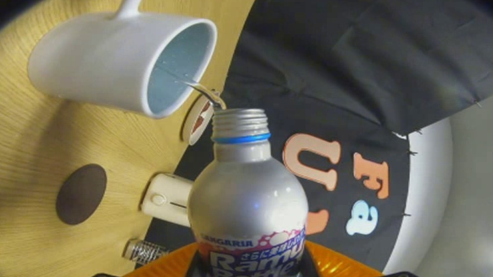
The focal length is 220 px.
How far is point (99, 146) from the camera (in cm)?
21.8
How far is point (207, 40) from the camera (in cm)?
11.3
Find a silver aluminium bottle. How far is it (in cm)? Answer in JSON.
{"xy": [249, 197], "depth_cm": 9.3}
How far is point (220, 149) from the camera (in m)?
0.102
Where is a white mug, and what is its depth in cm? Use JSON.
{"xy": [109, 61], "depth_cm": 7.4}
